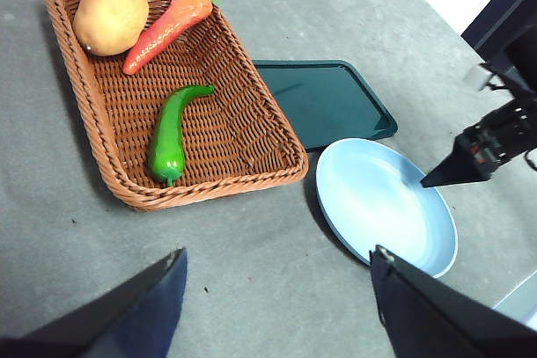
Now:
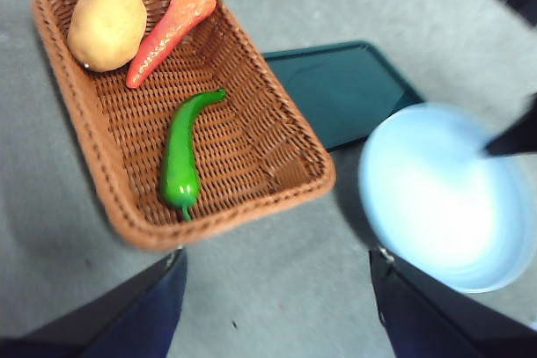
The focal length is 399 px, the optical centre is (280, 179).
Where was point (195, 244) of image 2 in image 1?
[176, 215]
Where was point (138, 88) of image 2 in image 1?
[133, 75]
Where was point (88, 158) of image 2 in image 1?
[86, 124]
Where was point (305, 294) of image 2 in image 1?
[272, 271]
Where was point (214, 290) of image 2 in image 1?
[189, 259]
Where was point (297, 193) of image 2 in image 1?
[273, 177]
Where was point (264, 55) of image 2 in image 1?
[252, 60]
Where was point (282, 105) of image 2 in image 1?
[265, 102]
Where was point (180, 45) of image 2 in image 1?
[175, 43]
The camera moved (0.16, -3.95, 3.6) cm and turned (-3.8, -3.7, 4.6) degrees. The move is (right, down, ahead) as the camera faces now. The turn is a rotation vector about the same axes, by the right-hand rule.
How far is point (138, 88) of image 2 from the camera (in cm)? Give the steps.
In image 1: (133, 75)
Lens distortion: small
With the camera's turn undone = (133, 75) rotated by (3.8, 3.7, -4.6) degrees = (150, 60)
Shift in y = 60 − 88 = -28 px
Pixels from centre = 60 − 179 = -119 px
Depth = (focal length × move down − pixels from centre × move ahead) / shift = (399 × (-3.95) − (-119) × 3.6) / (-28) = (-1576.05 − (-428.4)) / (-28) = -1147.65 / (-28) = 41.0 cm
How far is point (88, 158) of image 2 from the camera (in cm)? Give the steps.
In image 1: (86, 124)
Lens distortion: small
With the camera's turn undone = (86, 124) rotated by (3.8, 3.7, -4.6) degrees = (110, 113)
Shift in y = 113 − 158 = -45 px
Pixels from centre = 113 − 179 = -66 px
Depth = (focal length × move down − pixels from centre × move ahead) / shift = (399 × (-3.95) − (-66) × 3.6) / (-45) = (-1576.05 − (-237.6)) / (-45) = -1338.45 / (-45) = 29.7 cm
